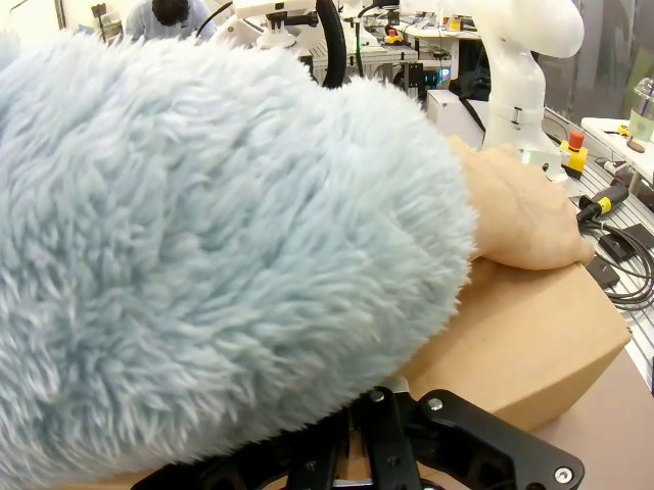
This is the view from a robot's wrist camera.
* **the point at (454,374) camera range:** 15.8 cm
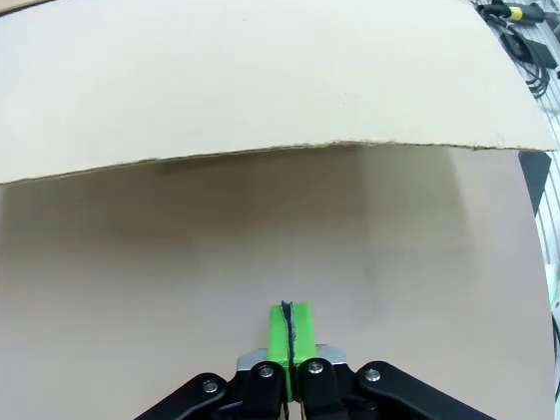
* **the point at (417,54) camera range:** 16.7 cm
